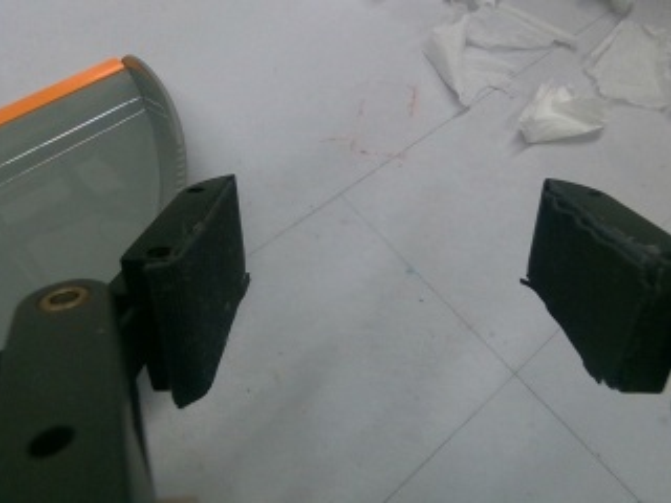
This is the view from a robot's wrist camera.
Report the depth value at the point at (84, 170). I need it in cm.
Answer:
19.1 centimetres
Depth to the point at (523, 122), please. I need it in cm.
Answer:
19.0 centimetres
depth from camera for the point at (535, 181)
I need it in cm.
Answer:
18.3 centimetres
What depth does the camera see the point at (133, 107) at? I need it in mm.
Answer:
205 millimetres
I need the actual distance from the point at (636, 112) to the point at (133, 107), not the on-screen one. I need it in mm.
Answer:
225 millimetres
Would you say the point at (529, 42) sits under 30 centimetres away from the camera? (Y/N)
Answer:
Y
